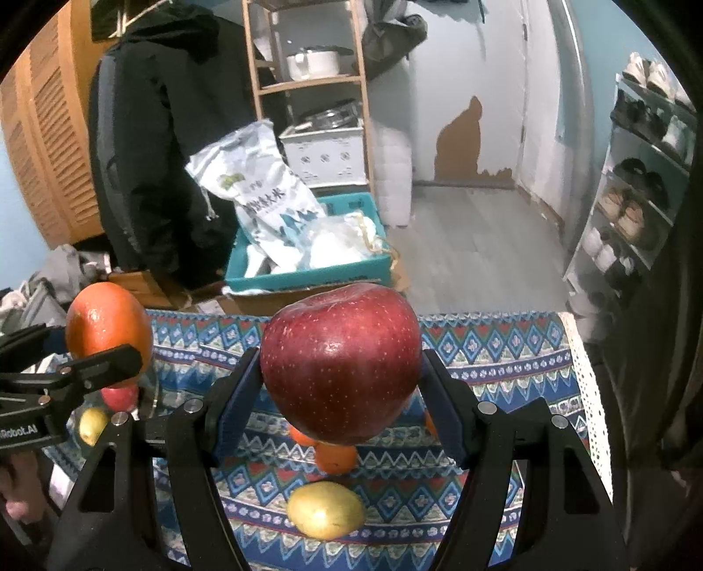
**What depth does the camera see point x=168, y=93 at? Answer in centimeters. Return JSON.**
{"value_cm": 42.7}

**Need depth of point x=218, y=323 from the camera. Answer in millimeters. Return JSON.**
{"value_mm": 405}

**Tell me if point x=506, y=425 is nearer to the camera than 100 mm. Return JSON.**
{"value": true}

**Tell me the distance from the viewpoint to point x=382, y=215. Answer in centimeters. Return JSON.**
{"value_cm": 118.2}

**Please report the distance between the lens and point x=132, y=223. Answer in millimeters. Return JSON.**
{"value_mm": 529}

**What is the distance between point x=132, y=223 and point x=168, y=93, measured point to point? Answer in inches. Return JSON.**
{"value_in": 13.3}

